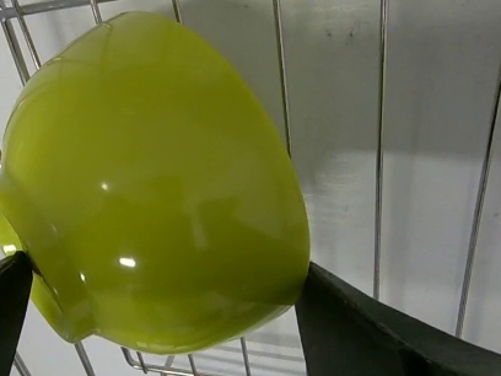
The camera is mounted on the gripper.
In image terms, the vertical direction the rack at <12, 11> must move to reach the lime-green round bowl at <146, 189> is down.
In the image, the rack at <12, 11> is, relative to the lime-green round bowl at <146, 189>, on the left.
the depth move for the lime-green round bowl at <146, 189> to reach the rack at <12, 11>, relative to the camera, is farther
